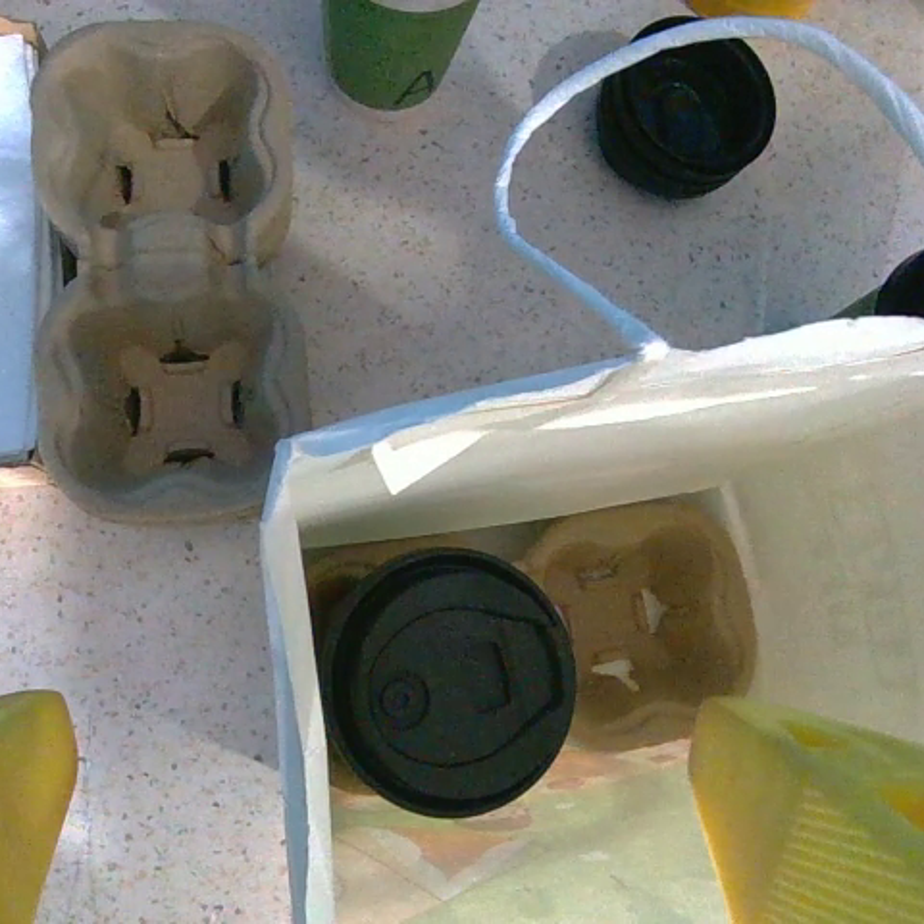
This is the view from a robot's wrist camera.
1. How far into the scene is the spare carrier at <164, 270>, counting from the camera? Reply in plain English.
Looking through the camera, the spare carrier at <164, 270> is about 302 mm away.
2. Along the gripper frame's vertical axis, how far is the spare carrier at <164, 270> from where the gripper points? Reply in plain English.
To line the gripper up with the spare carrier at <164, 270> in its own frame, it must move 4 mm up.
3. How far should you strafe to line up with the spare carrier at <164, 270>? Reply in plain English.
Lining my fingers up with the spare carrier at <164, 270> takes a sideways move of 88 mm to the left.
